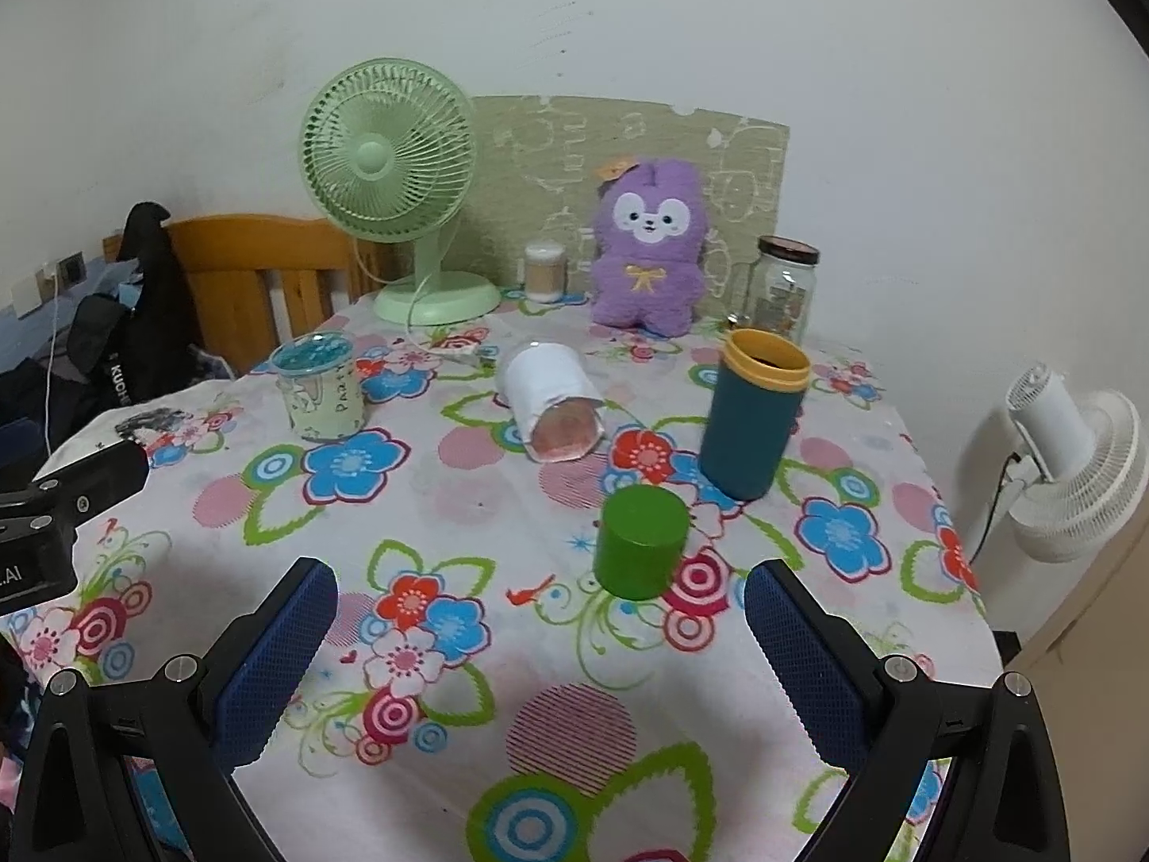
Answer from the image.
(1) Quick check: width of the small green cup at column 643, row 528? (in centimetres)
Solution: 4.6
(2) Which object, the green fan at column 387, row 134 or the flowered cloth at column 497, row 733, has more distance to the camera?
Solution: green fan
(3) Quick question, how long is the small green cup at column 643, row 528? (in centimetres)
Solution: 6.5
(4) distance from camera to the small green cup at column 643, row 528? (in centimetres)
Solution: 25.0
